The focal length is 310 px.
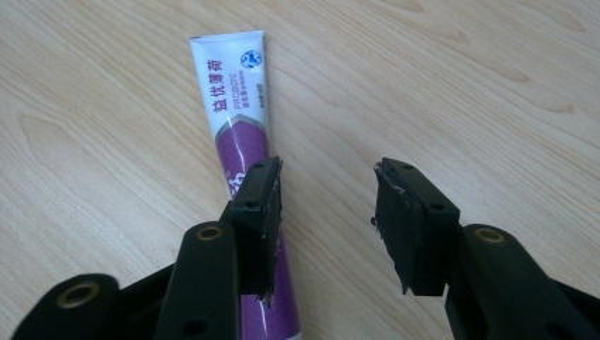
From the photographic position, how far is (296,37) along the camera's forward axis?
0.668 feet

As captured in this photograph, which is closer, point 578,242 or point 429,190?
point 429,190

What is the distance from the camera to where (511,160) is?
189mm

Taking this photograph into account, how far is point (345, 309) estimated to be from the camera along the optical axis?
6.61 inches

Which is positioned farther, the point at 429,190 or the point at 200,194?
the point at 200,194

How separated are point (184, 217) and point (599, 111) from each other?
0.27 m

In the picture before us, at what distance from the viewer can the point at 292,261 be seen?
173 millimetres

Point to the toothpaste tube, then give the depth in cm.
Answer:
(234, 92), 17.3 cm

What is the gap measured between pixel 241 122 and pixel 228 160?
0.073 feet

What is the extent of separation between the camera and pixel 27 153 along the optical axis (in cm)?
18.2

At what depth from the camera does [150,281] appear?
0.216 ft

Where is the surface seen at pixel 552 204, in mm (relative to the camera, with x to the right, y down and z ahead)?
(152, 21, 184)

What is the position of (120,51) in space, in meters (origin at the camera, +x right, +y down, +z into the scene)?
(-0.116, -0.077, 0.198)

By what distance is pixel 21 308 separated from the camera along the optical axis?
0.537ft

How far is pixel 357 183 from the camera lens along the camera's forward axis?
18.3cm

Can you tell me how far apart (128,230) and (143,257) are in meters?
0.02

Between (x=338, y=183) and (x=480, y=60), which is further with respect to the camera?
(x=480, y=60)

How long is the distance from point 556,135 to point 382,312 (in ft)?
0.51
